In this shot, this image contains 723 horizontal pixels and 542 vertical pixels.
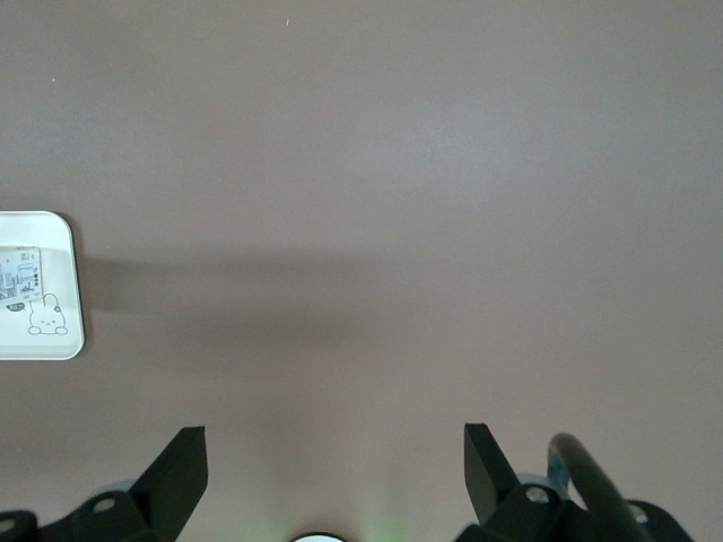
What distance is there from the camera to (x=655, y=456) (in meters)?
0.651

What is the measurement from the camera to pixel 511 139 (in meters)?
0.579

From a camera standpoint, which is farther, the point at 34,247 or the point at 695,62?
the point at 34,247

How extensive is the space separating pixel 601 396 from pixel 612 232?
0.242 m

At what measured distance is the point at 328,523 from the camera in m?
0.694

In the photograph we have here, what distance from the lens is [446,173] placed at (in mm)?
591

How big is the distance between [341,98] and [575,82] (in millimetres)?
305

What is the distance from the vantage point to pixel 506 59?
56.2 centimetres

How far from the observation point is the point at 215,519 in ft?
2.300

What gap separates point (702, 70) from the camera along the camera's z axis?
0.555m

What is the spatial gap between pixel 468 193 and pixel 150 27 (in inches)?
18.74

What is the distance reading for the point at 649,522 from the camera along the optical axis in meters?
0.092

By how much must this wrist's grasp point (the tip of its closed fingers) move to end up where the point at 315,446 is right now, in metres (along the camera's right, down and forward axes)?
(-0.064, 0.208, 0.506)

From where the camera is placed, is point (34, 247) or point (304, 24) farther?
point (34, 247)

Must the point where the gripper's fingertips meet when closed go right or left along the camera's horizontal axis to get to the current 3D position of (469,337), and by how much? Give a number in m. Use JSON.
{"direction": "right", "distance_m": 0.162}

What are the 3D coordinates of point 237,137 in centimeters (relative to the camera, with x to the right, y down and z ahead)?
(-17.2, -18.5, 59.3)

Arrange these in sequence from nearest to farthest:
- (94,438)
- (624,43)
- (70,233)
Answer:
(624,43), (70,233), (94,438)

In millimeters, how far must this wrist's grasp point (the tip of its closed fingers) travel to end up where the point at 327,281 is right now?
464

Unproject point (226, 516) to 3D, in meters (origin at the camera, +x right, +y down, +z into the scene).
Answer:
(-0.222, 0.393, 0.699)

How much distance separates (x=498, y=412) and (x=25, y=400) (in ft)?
2.392

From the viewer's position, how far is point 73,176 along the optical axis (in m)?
0.610

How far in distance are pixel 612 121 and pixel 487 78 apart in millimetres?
175

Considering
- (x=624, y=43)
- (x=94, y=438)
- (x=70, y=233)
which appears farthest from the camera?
(x=94, y=438)

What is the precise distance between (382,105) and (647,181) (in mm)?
370

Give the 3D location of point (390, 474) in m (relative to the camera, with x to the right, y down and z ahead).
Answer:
(0.040, 0.313, 0.674)

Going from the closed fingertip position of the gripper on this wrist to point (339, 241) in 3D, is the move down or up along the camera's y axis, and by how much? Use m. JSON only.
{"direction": "up", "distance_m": 0.104}

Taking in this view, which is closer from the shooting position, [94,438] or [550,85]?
[550,85]
